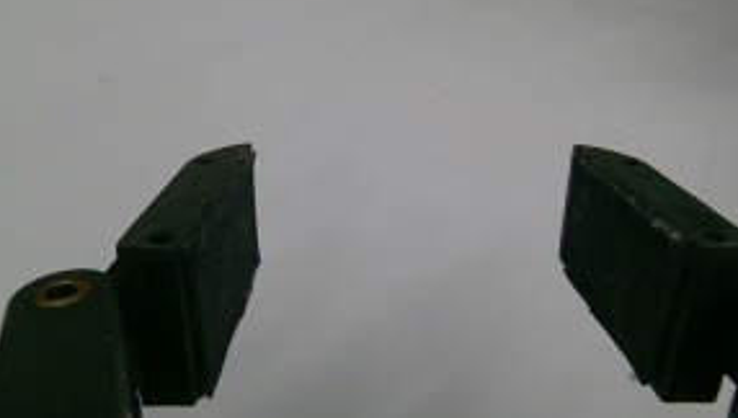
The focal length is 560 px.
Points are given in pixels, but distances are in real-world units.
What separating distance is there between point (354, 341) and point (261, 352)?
26mm

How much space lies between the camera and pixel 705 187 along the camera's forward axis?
8.54 inches

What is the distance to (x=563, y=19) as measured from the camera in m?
0.295

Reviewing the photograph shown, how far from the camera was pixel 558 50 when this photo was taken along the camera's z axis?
0.274 metres

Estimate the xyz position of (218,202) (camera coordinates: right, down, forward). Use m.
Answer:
(-0.023, -0.001, 0.085)

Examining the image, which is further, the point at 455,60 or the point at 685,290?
the point at 455,60

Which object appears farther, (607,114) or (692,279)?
(607,114)

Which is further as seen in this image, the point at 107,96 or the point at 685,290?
the point at 107,96

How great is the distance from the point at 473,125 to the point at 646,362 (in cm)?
15.8

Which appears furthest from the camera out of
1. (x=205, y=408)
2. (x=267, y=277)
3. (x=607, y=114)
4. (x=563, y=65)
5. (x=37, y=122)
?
(x=563, y=65)

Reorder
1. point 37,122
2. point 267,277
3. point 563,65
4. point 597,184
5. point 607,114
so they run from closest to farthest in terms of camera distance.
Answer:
1. point 597,184
2. point 267,277
3. point 37,122
4. point 607,114
5. point 563,65

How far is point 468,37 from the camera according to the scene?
10.78 inches

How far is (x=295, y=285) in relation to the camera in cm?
17.2

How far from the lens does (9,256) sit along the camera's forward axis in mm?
169

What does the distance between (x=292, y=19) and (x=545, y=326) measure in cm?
18.8

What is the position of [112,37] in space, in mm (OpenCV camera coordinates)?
(-115, -77, 249)

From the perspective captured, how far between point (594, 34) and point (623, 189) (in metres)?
0.231

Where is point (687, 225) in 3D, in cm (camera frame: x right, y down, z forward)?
(4.4, 0.2, 7.7)

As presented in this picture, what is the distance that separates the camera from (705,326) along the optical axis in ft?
0.250

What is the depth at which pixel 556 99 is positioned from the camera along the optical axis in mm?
247

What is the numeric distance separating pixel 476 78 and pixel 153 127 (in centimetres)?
13.9

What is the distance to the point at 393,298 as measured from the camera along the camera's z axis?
17.2 cm
